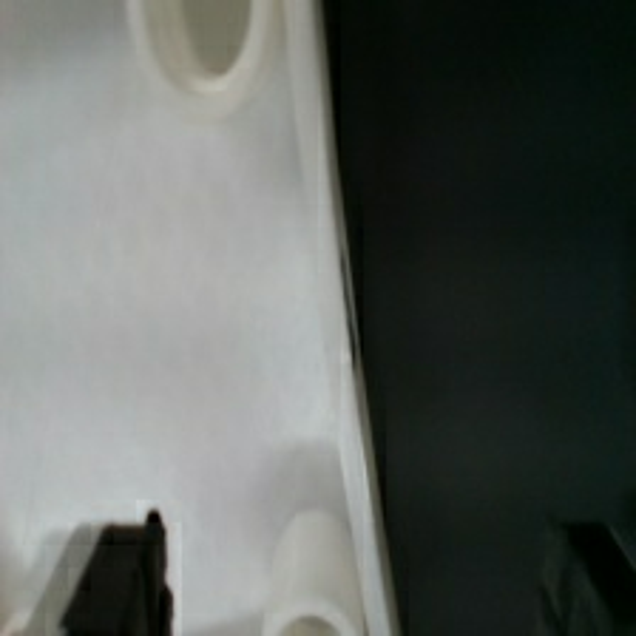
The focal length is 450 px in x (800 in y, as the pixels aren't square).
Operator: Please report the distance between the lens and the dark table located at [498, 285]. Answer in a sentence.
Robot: In camera coordinates, the dark table located at [498, 285] has a depth of 14.0 cm.
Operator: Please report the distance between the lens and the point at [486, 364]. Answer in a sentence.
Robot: In camera coordinates, the point at [486, 364] has a depth of 14.5 cm.
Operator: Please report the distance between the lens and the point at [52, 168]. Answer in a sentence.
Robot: In camera coordinates, the point at [52, 168] has a depth of 13.5 cm.
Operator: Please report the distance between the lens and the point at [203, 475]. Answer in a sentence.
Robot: In camera coordinates, the point at [203, 475] has a depth of 15.7 cm.
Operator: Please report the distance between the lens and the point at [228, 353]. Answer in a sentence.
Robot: In camera coordinates, the point at [228, 353] has a depth of 14.7 cm.
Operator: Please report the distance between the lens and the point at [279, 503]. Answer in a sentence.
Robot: In camera coordinates, the point at [279, 503] has a depth of 15.8 cm.
